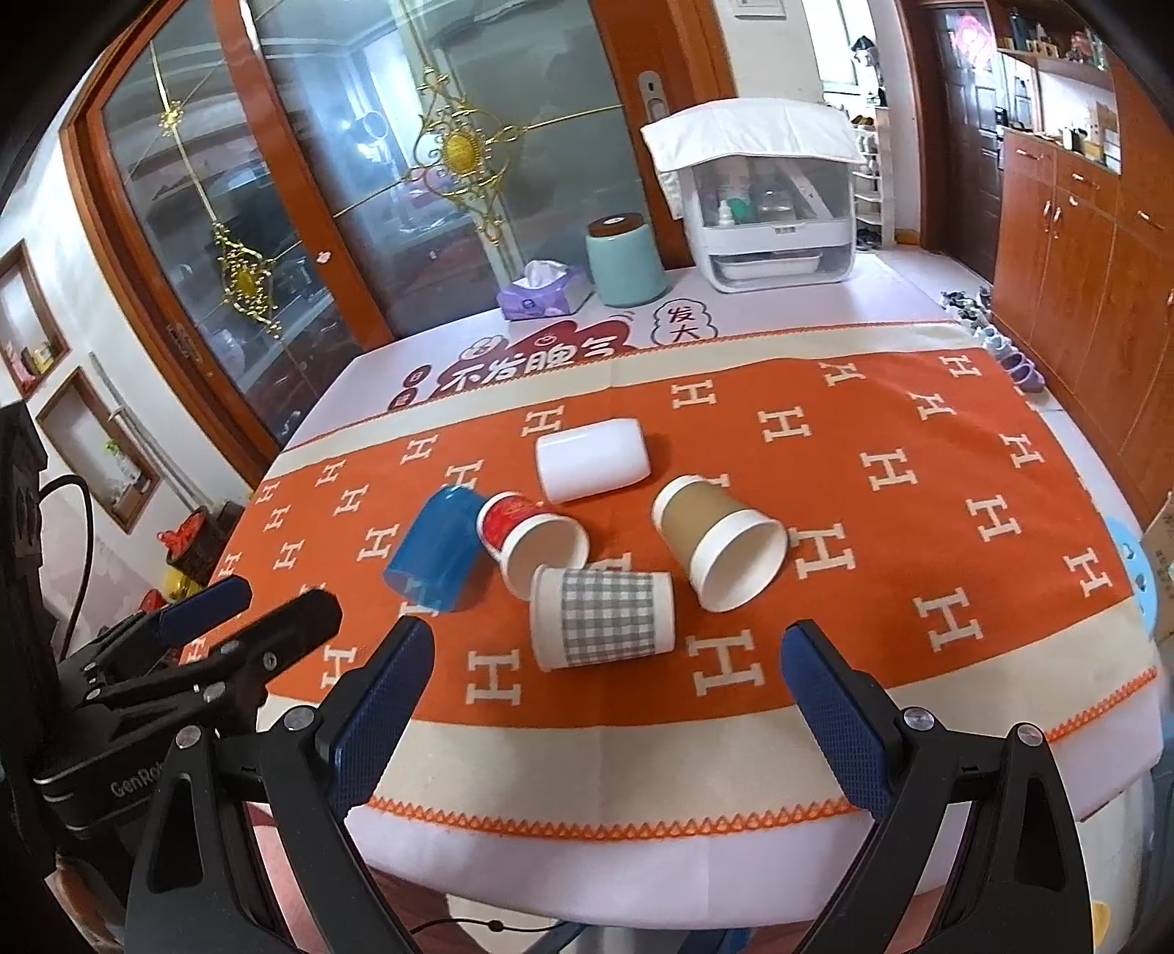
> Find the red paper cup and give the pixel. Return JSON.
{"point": [527, 540]}
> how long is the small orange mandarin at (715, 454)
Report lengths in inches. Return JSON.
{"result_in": null}
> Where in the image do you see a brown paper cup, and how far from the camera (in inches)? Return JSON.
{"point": [715, 540], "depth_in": 11.2}
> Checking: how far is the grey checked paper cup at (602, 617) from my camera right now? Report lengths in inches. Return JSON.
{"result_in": 10.9}
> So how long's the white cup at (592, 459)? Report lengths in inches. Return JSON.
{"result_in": 3.9}
